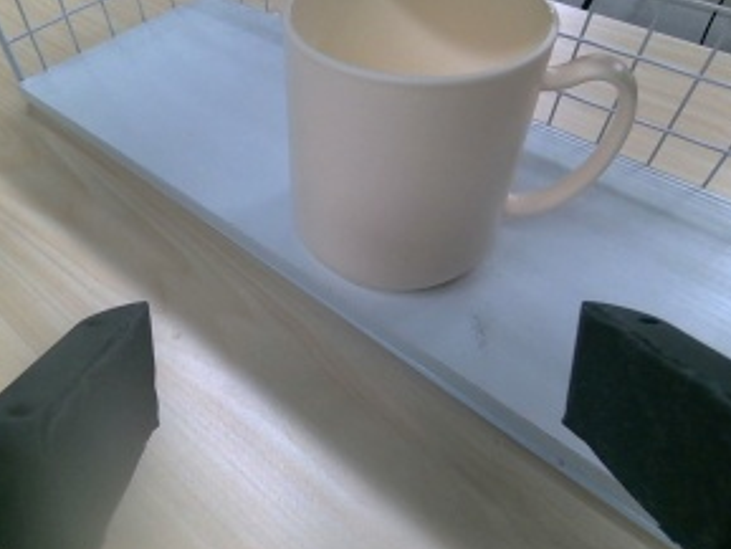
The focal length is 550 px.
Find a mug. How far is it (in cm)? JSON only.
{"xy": [416, 135], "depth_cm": 15.3}
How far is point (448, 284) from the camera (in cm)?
21.5
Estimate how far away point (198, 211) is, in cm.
25.7
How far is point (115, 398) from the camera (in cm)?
8.2
